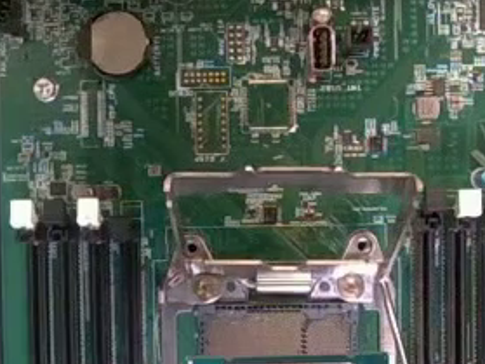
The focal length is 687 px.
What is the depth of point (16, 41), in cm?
22.4
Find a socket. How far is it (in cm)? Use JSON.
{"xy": [282, 336], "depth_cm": 22.2}
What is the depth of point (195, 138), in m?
0.224
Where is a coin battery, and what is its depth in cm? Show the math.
Location: (115, 44)
Opposite edges: (77, 44), (150, 44)
Size in pixels = 150 - 77 = 73 px
True size: about 2.4 cm
Distance from the camera = focal length * true size / size in pixels = 687 * 2.4 / 73 = 22.6 cm
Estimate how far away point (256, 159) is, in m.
0.223
